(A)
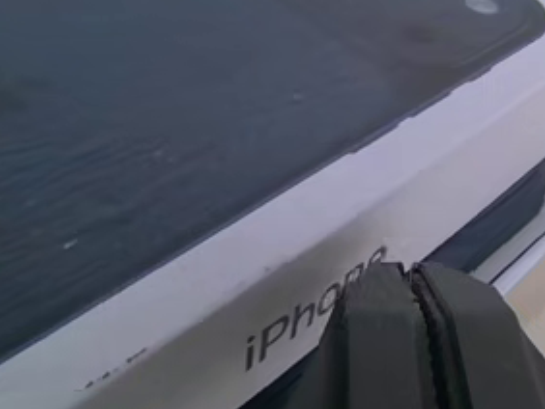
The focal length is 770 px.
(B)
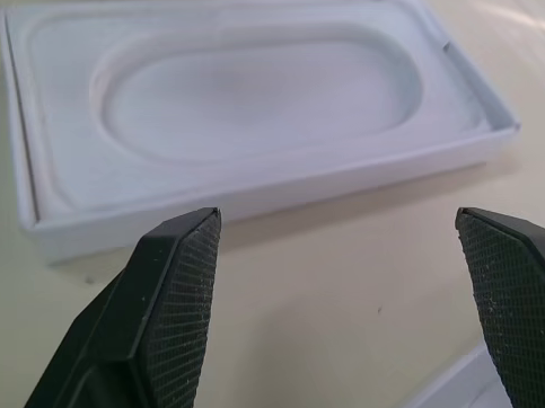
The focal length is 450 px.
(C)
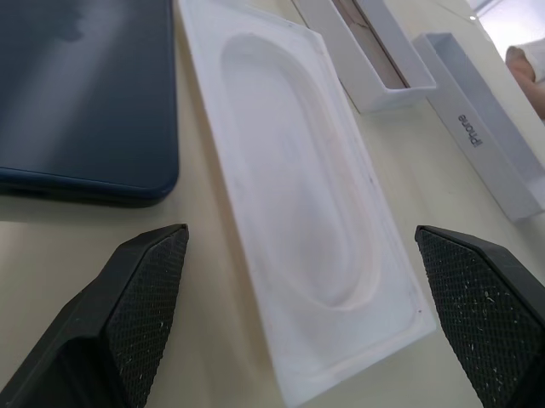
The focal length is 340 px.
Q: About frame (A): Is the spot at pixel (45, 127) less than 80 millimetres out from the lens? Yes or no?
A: no
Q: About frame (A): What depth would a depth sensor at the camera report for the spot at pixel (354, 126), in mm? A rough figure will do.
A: 114 millimetres
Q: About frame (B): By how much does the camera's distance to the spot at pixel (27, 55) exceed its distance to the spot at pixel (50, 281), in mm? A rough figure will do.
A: 22 millimetres
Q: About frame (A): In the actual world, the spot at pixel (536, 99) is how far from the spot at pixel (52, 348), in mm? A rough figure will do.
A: 91 millimetres
